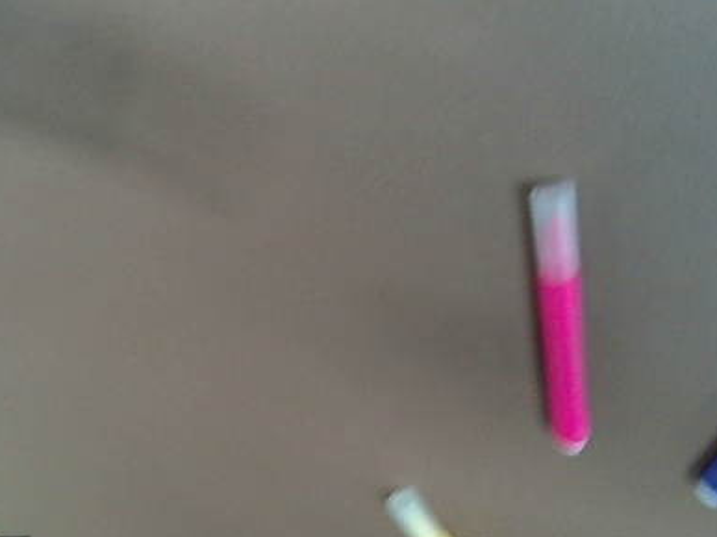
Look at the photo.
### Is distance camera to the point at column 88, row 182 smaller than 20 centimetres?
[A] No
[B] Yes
A

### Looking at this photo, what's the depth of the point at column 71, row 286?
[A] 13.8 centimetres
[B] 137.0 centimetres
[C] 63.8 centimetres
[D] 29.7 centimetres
D

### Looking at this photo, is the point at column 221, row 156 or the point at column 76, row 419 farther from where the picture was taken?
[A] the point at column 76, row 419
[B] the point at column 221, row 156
A

